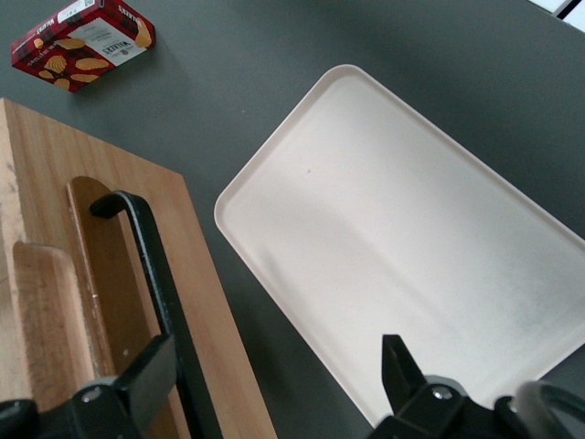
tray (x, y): [411, 239]
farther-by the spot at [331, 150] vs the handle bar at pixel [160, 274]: 239 mm
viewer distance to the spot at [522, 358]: 323 mm
